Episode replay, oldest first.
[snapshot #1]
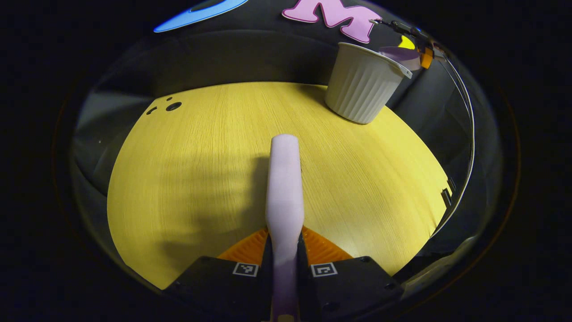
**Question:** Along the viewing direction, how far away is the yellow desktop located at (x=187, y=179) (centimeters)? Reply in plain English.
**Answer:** The camera's distance to the yellow desktop located at (x=187, y=179) comes out to 16.4 cm.

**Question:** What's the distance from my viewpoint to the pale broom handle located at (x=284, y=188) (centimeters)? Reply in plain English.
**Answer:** The pale broom handle located at (x=284, y=188) sits 12.1 cm from the camera.

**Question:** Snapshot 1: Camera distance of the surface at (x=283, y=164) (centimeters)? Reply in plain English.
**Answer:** The surface at (x=283, y=164) lies at roughly 13.4 cm from the camera.

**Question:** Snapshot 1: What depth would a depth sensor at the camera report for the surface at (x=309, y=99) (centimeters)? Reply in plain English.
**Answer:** The surface at (x=309, y=99) is at a depth of 34.3 cm.

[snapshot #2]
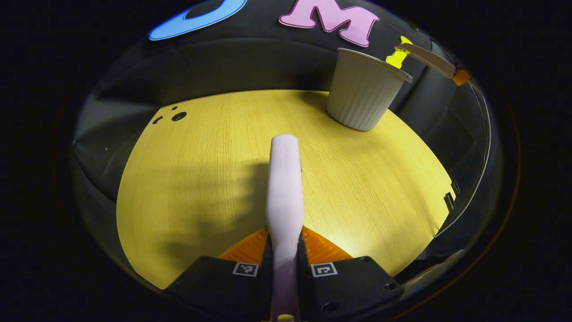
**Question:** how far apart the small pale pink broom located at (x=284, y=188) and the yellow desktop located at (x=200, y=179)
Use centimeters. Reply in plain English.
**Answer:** The Euclidean distance from the small pale pink broom located at (x=284, y=188) to the yellow desktop located at (x=200, y=179) measures 14.8 cm.

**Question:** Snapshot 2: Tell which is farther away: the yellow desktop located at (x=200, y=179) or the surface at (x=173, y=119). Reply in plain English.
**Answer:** Between the yellow desktop located at (x=200, y=179) and the surface at (x=173, y=119), the one lying at greater depth is the surface at (x=173, y=119).

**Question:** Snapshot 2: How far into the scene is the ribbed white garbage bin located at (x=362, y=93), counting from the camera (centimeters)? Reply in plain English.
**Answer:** The ribbed white garbage bin located at (x=362, y=93) is at a depth of 24.1 cm.

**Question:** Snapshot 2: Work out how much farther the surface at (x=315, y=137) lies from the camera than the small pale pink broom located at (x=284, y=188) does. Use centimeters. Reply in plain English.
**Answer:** The distance from the camera to the surface at (x=315, y=137) minus the distance to the small pale pink broom located at (x=284, y=188) comes out to 15.8 cm.

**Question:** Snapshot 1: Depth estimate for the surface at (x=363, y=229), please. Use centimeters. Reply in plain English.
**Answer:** The camera sees the surface at (x=363, y=229) at a depth of 16.2 cm.

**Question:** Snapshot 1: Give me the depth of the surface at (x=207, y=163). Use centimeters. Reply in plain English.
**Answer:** Relative to the camera, the surface at (x=207, y=163) sits at a depth of 18.4 cm.

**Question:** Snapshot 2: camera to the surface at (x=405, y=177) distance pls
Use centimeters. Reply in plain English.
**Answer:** Measured from the camera, the surface at (x=405, y=177) is 24.7 cm away.

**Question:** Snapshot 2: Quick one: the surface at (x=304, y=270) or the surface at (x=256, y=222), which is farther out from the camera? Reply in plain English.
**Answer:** Of the surface at (x=256, y=222) and the surface at (x=304, y=270), the one with the larger depth is the surface at (x=256, y=222).

